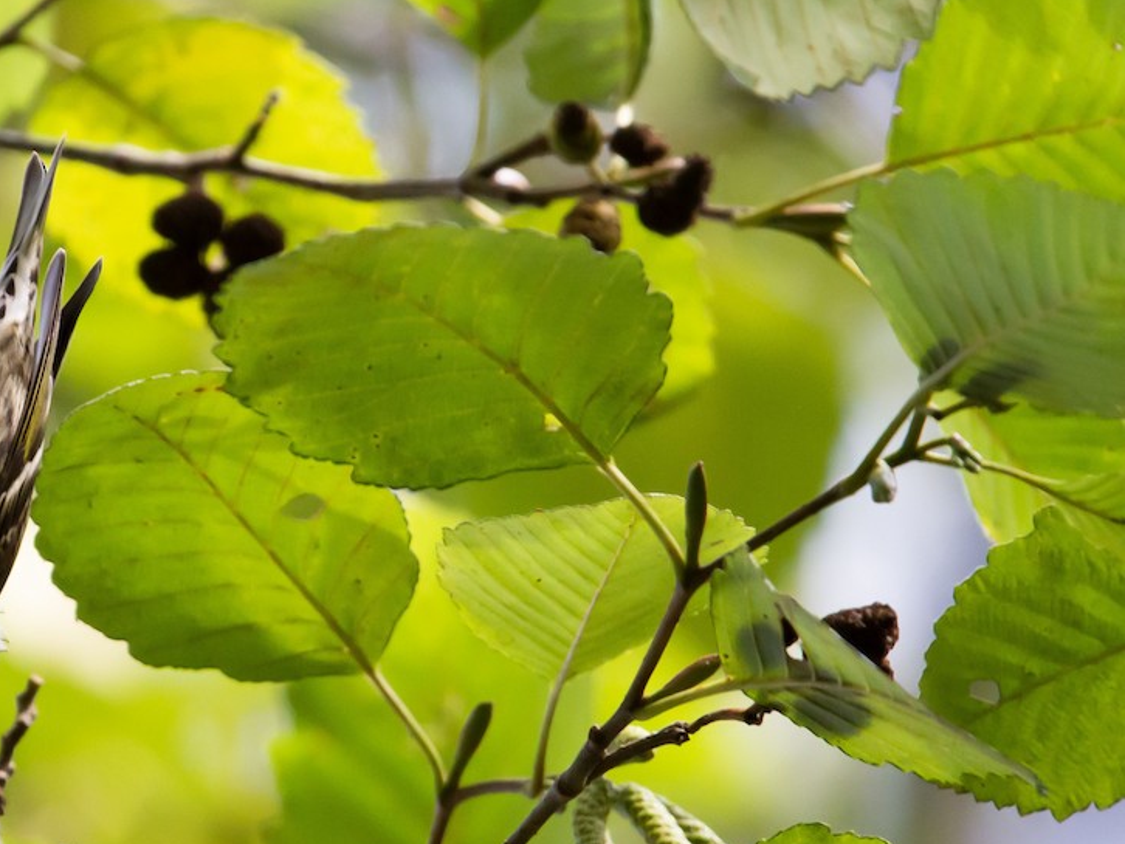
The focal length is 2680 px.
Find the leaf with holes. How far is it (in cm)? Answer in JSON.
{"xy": [447, 350], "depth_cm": 49.1}
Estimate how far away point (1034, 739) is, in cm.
51.6
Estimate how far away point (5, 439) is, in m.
0.518
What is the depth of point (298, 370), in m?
0.494
